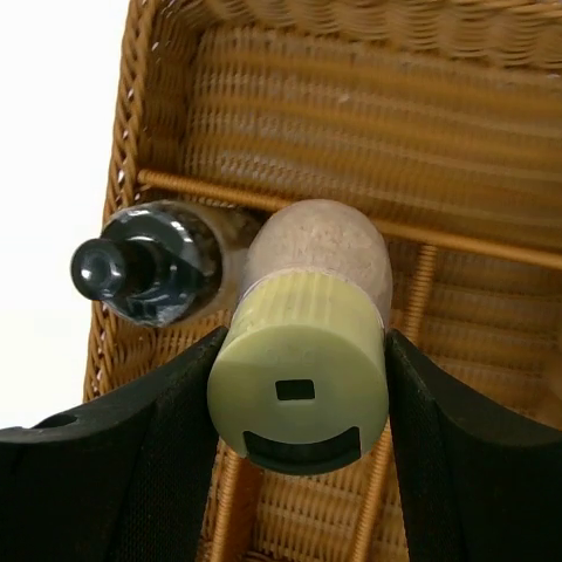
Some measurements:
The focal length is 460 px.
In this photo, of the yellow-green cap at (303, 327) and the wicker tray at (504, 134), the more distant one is the wicker tray.
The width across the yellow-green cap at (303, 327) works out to 1.6 inches.
